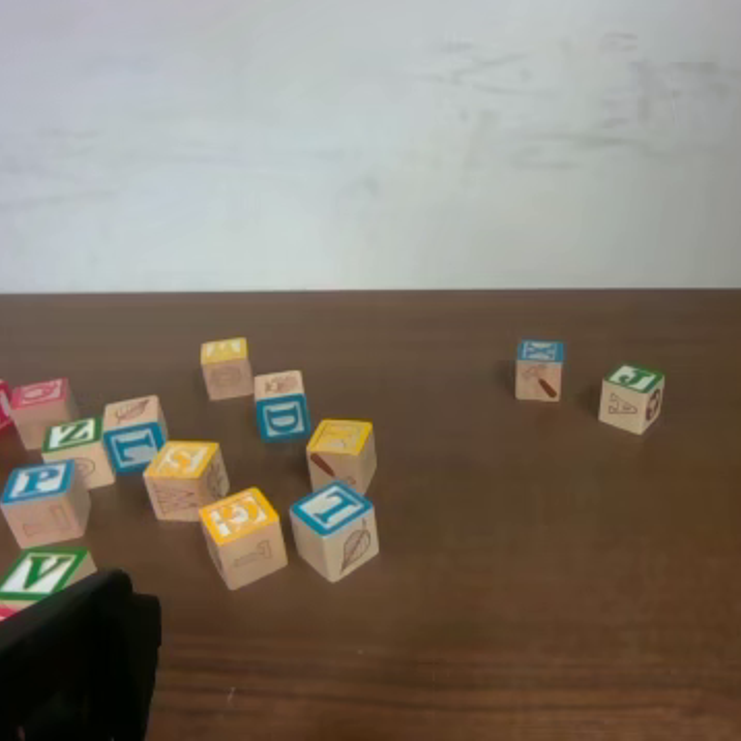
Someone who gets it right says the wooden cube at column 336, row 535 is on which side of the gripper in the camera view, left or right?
left
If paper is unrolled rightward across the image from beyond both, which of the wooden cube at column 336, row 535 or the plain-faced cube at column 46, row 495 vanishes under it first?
the plain-faced cube
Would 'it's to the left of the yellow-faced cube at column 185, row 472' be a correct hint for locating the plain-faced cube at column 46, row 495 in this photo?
yes
